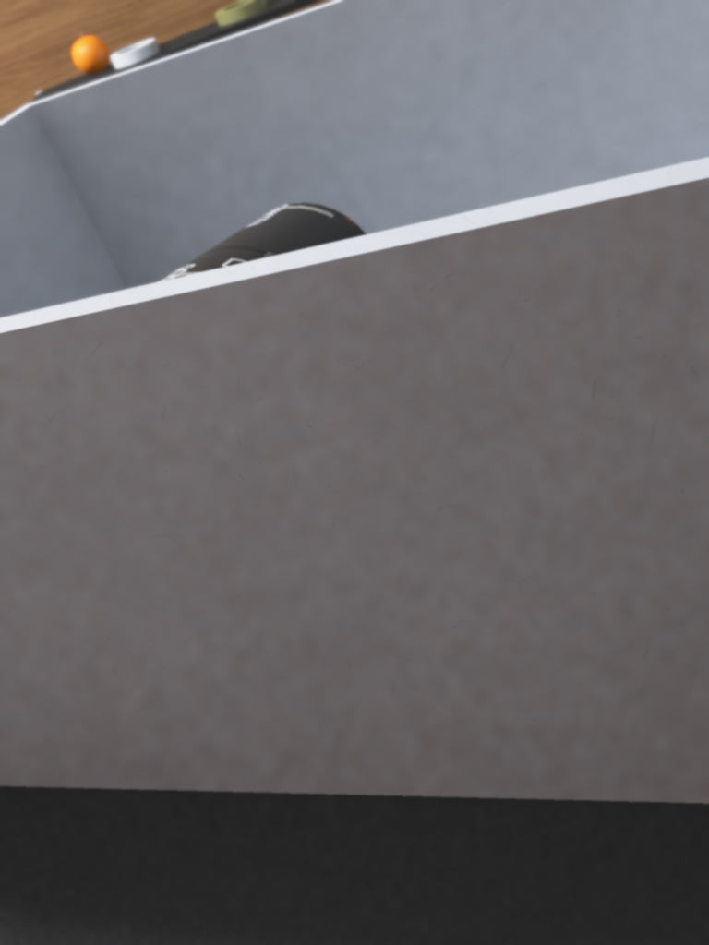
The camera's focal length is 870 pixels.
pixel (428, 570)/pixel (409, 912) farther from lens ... pixel (409, 912)
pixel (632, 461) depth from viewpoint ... 16.7 cm
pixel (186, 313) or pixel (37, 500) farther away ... pixel (37, 500)
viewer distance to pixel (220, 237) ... 48.7 cm
